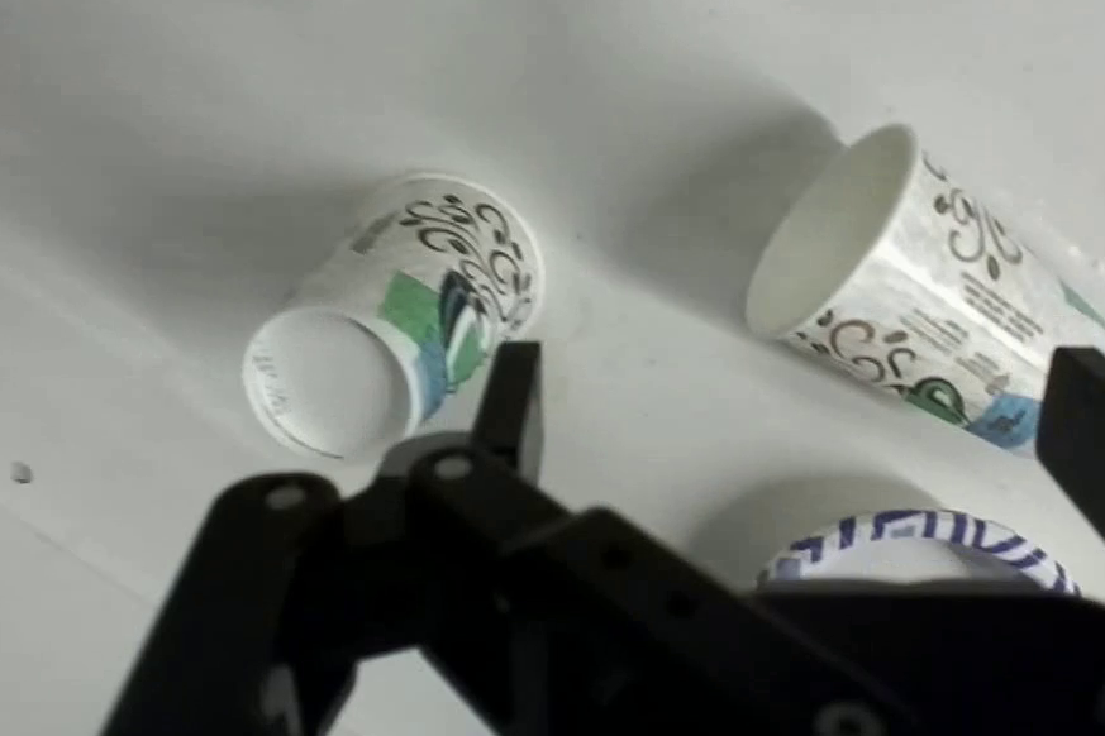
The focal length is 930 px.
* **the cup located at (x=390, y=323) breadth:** 6.2 cm
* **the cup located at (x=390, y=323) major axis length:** 12.6 cm
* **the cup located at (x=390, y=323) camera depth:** 29.5 cm
